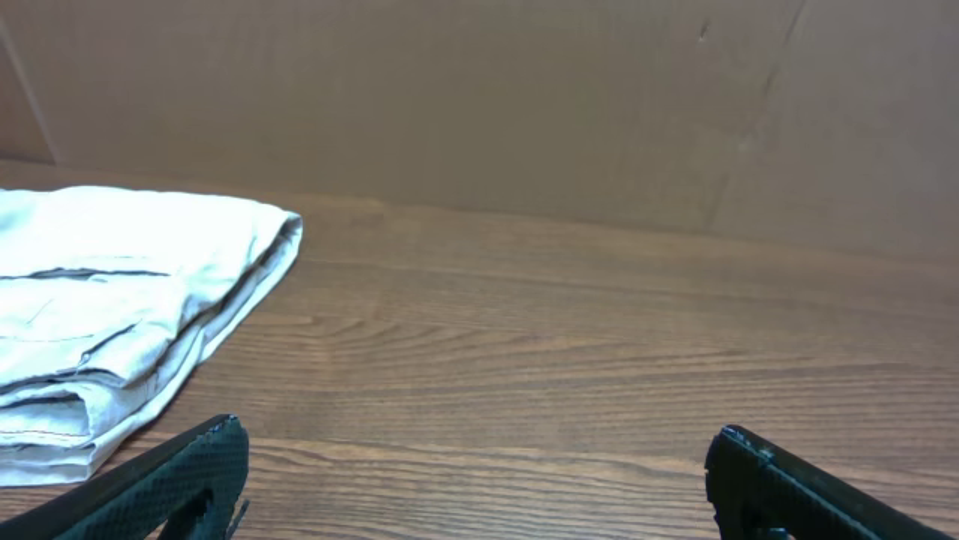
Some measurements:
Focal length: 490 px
lateral move to align with the cloth at column 141, row 269 ... 0.24 m to the left.
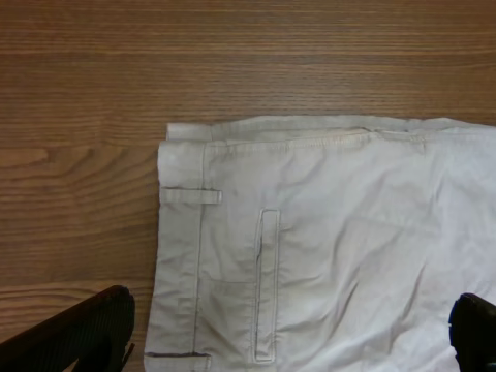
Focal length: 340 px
lateral move to align with the cloth at column 342, row 218 ... 0.05 m to the right.
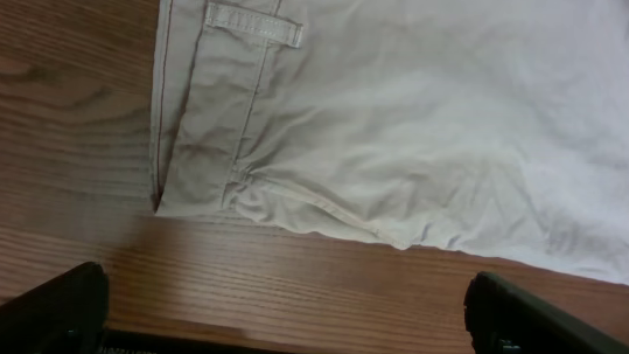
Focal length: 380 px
lateral move to align with the cloth at column 409, row 83 ... 0.08 m to the right.
